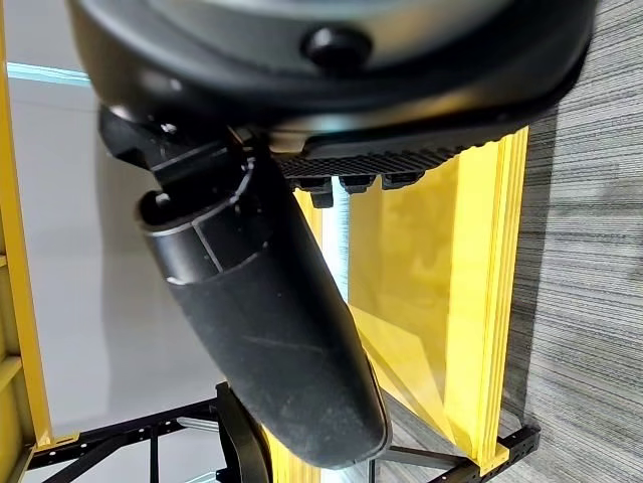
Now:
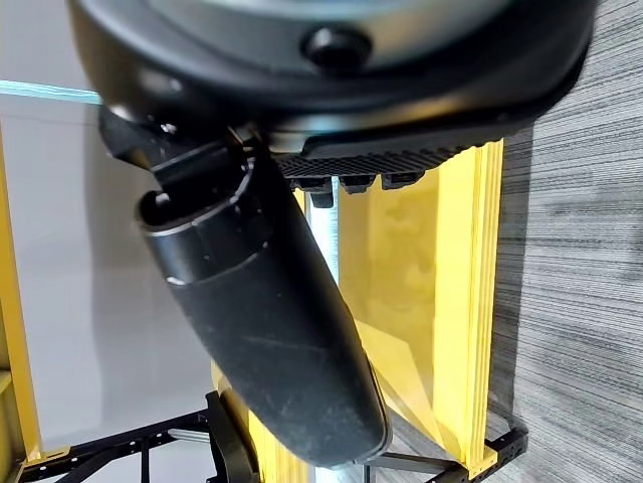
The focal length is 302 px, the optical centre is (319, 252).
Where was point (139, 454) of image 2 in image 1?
[148, 441]
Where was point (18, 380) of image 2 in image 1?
[28, 366]
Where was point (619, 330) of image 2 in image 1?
[640, 328]
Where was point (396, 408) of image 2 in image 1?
[405, 401]
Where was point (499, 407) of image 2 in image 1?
[511, 403]
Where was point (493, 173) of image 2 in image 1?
[517, 163]
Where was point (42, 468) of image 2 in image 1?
[52, 453]
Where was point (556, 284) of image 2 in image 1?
[575, 280]
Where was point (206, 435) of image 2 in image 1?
[215, 424]
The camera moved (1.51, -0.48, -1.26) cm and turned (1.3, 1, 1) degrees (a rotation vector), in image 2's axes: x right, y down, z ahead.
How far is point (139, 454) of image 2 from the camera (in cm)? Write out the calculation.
Match in image 1: (148, 441)
Lens distortion: small
Without the rotation = (148, 441) rotated by (-1.3, -1, -1) degrees = (142, 456)
Disparity in x = 142 − 139 = 3 px, too small to triangulate
Depth by eye ≈ 73.9 cm
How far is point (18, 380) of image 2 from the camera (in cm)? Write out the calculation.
Match in image 1: (28, 366)
Lens distortion: small
Without the rotation = (28, 366) rotated by (-1.3, -1, -1) degrees = (17, 381)
Disparity in x = 17 − 18 = -1 px, too small to triangulate
Depth by eye ≈ 57.9 cm
